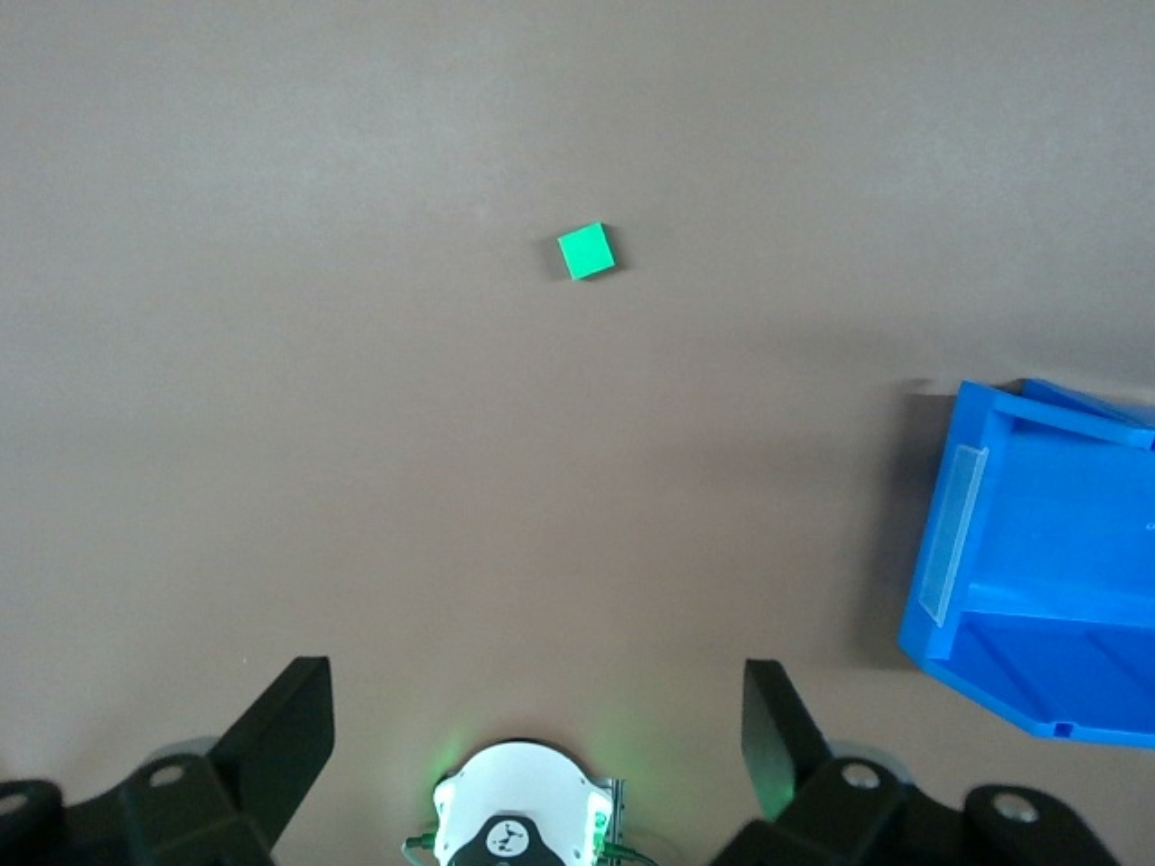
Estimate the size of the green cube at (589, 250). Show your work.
Actual size ≈ 3.5 cm
Edges: (565, 258), (608, 244)
Apparent size = √((608 - 565)² + (258 - 244)²) = 45 px
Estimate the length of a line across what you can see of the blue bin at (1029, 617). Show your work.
Actual size ≈ 27.3 cm
Edges: (1026, 383), (1026, 729)
Apparent size = 729 - 383 = 346 px
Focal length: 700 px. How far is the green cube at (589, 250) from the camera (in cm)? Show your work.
Distance from the camera = focal length · actual size / apparent size = 700 · 3.5 / 45 = 54.4 cm
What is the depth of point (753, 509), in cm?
62.7
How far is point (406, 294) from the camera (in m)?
0.594
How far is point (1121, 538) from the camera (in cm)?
60.8
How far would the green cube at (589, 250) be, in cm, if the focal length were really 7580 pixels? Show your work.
Distance from the camera = focal length · actual size / apparent size = 7580 · 3.5 / 45 = 589.6 cm
